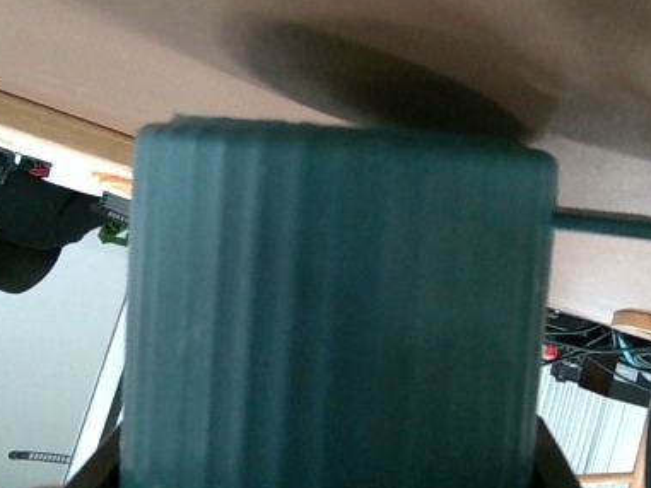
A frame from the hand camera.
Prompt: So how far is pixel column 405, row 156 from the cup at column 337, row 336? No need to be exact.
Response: approximately 28 mm

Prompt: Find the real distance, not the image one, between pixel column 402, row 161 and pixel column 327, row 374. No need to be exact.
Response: approximately 33 mm

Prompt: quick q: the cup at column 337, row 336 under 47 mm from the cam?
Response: no

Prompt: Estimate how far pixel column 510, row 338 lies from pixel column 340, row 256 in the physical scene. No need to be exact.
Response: approximately 33 mm

